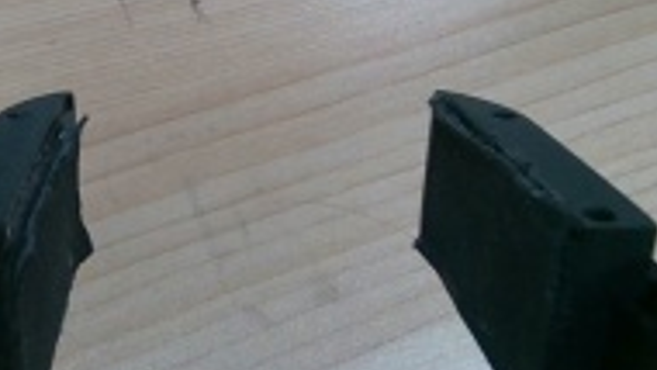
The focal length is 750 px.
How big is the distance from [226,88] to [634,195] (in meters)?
0.105

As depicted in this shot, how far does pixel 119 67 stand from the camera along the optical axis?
21.0 centimetres

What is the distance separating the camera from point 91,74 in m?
0.207

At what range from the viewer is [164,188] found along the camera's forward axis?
188 mm

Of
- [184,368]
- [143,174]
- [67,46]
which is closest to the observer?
[184,368]

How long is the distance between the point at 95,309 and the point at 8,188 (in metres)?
0.100

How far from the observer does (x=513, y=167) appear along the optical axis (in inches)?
3.46

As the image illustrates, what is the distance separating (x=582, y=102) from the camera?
8.51 inches

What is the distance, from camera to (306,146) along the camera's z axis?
0.200 meters

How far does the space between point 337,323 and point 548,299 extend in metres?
0.095

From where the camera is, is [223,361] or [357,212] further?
[357,212]

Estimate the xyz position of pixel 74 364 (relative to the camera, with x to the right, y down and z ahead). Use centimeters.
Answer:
(-5.5, 3.9, 16.1)

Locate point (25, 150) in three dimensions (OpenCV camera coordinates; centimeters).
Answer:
(-3.5, -0.4, 8.2)

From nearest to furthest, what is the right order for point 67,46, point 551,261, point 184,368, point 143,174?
point 551,261 → point 184,368 → point 143,174 → point 67,46

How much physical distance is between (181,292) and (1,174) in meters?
0.100

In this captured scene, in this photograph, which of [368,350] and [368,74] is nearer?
[368,350]

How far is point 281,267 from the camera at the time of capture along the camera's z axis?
17.9cm

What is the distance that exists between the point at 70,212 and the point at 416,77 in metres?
0.138

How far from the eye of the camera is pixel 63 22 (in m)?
0.218

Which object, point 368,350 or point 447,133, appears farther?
point 368,350

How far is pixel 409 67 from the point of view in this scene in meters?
0.218

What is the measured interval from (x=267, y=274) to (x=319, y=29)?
0.270 ft

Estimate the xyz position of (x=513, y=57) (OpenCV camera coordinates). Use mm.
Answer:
(51, -37, 224)
